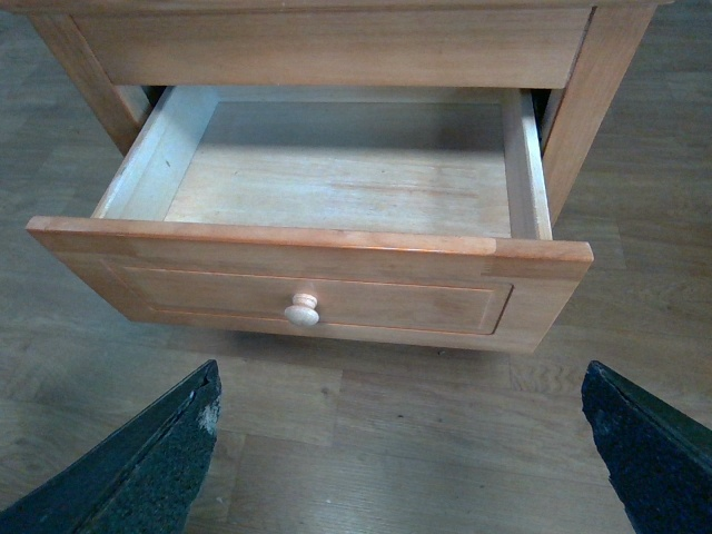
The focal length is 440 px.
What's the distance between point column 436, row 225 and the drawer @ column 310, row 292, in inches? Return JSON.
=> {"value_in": 5.9}
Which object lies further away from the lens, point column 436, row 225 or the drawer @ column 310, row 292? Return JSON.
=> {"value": "point column 436, row 225"}
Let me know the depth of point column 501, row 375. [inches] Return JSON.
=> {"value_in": 24.9}
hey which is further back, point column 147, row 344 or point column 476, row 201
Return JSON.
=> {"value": "point column 147, row 344"}
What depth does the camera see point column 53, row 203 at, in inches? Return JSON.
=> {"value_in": 35.5}
